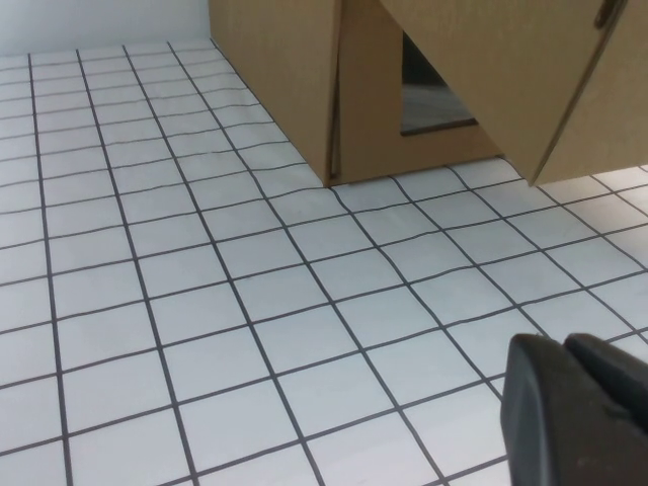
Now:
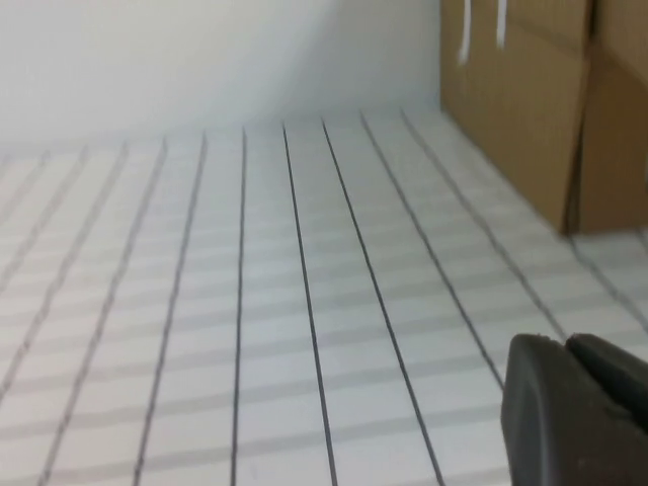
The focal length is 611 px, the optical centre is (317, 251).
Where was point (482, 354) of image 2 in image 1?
[243, 316]
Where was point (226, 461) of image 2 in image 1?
out of view
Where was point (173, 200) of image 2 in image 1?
out of view
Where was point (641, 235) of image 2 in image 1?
[397, 182]
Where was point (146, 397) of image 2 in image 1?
out of view
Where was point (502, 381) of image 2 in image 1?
[262, 343]
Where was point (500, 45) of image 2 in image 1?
out of view
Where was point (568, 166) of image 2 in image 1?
[328, 113]
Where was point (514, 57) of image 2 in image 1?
out of view
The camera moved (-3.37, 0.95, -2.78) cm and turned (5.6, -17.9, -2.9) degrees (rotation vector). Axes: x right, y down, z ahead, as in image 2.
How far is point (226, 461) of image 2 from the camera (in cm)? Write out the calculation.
Same point in image 1: out of view, so can't triangulate
Depth by eye ≈ 30.5 cm
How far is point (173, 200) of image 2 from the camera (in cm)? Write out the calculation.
Same point in image 1: out of view, so can't triangulate
Depth by eye ≈ 58.4 cm
